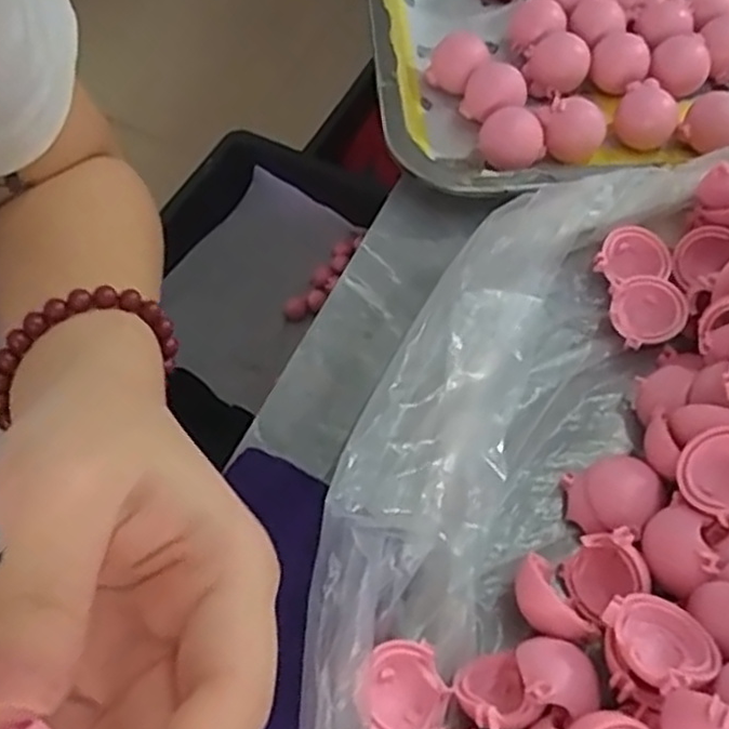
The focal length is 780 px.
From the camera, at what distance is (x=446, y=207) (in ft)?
1.16

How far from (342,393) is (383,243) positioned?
0.259 feet

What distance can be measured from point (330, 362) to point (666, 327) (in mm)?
136

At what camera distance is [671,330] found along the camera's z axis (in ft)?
1.01

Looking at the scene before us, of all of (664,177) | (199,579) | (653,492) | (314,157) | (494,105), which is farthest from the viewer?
(314,157)

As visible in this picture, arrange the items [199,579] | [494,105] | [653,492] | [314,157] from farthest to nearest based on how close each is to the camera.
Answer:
[314,157]
[494,105]
[653,492]
[199,579]

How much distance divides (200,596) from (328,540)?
0.07m

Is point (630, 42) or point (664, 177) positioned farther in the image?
point (630, 42)

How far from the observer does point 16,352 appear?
0.26 metres

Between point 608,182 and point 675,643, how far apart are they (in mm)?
188

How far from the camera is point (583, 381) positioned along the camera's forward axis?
308 millimetres

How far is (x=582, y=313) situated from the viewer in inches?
12.90

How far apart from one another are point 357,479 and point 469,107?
210 mm

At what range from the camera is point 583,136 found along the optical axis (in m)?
0.36

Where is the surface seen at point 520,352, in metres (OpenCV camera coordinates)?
(0.062, -0.005, 0.306)

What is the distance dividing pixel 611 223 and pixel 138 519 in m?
0.24

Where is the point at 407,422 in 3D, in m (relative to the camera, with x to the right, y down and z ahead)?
(0.015, 0.020, 0.269)

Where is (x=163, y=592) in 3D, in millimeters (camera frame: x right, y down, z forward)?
(-45, 50, 175)

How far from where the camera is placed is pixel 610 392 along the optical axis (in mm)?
309

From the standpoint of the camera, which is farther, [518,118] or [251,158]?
[251,158]

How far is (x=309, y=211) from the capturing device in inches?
44.25

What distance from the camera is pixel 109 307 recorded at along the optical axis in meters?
0.26

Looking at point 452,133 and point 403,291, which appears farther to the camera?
point 452,133
